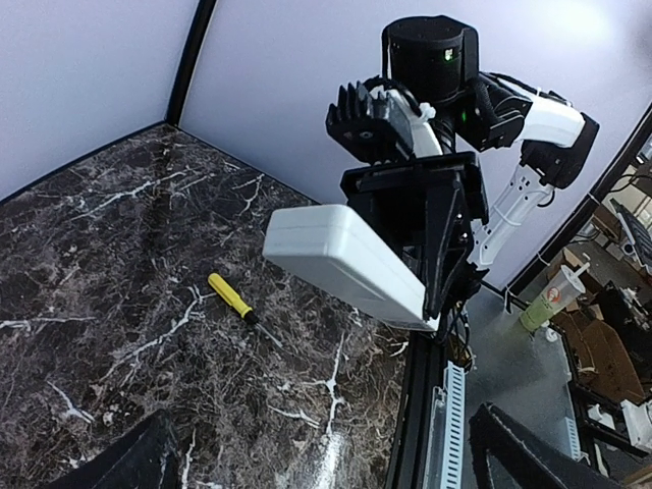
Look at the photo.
### Quick one: the remote control located at [346, 260] or pixel [542, 146], which is farther out from the camera?
pixel [542, 146]

### Tell me if pixel [78, 220] is beyond 10in from the camera. (Y/N)
Y

### How far into the scene is pixel [260, 261], counting from the camera? Measure in inches.
22.8

